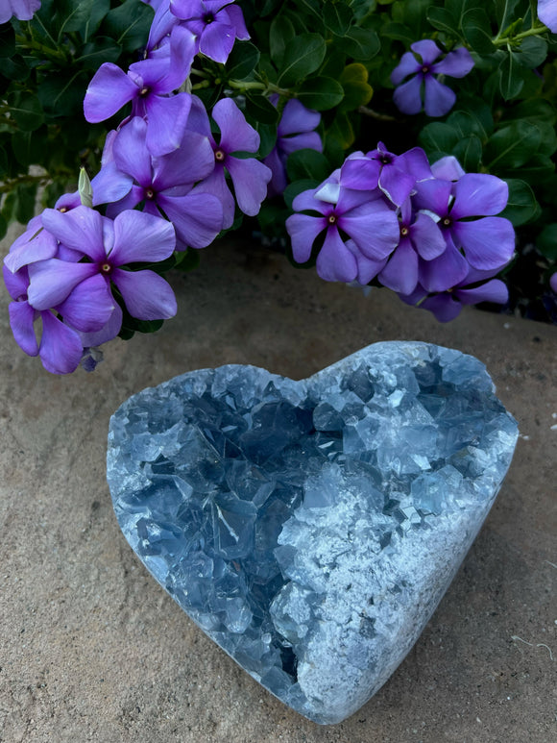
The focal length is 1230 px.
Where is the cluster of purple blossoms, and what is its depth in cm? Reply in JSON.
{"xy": [409, 230], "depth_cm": 41.6}
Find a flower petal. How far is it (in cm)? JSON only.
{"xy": [56, 281], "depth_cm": 35.8}
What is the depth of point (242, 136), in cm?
39.1
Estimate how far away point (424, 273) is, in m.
0.432
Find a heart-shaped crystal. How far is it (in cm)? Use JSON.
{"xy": [312, 507], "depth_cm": 40.8}
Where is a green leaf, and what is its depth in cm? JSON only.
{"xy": [512, 145], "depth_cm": 46.0}
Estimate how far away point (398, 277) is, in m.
0.425
